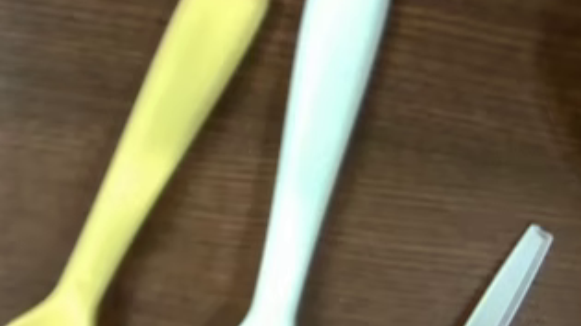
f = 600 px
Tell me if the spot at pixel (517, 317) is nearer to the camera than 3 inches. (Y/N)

N

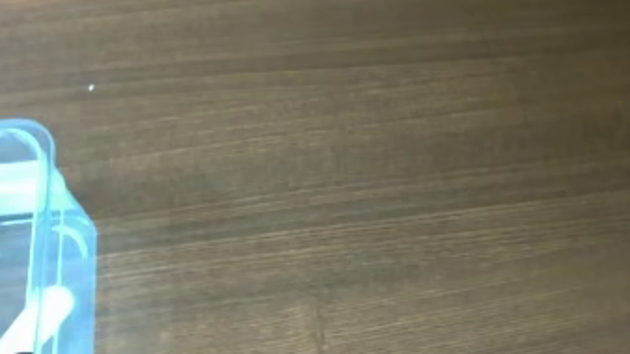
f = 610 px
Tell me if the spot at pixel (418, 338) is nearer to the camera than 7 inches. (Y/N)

N

